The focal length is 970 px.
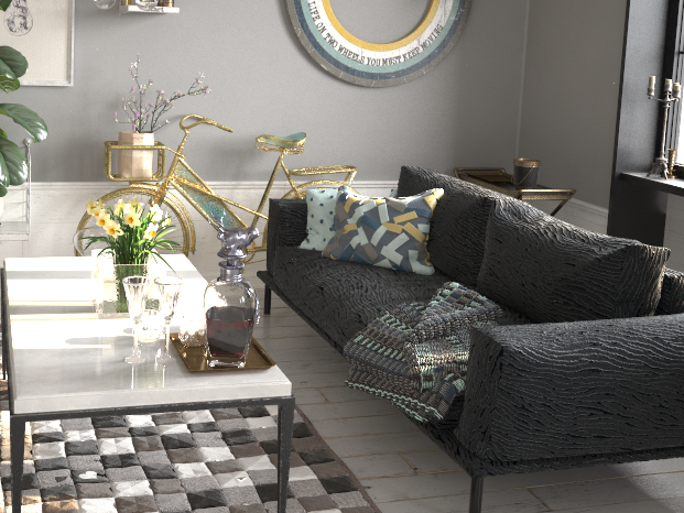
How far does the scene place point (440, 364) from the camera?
3.08 meters

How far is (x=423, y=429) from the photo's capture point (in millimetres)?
3177

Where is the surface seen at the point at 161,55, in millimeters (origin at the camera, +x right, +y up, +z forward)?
(-938, 1043, 4950)

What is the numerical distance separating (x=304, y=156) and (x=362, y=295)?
1.63 m

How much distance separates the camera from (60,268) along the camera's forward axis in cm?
359

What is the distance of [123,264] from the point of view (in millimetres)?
2999

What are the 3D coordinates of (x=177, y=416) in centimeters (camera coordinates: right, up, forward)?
(-60, -58, 359)

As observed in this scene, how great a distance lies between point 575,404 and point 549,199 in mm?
2347

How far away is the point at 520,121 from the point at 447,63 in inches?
23.1

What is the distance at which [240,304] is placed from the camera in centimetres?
263

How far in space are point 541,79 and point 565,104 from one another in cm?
28

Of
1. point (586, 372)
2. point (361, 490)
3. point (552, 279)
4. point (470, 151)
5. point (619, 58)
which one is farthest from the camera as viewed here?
point (470, 151)

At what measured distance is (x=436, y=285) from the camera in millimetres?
4070

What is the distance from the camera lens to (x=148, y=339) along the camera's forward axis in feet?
9.26

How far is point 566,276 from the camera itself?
133 inches

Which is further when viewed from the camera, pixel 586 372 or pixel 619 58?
pixel 619 58

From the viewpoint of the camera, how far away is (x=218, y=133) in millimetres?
5159

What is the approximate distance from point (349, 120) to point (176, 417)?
235 cm

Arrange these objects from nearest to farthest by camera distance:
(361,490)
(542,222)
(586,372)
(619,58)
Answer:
(586,372), (361,490), (542,222), (619,58)

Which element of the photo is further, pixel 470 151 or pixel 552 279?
pixel 470 151

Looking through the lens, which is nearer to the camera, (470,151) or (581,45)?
(581,45)

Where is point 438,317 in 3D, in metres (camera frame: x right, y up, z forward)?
(0.32, -0.20, 3.35)

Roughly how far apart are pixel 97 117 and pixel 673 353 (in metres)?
3.09
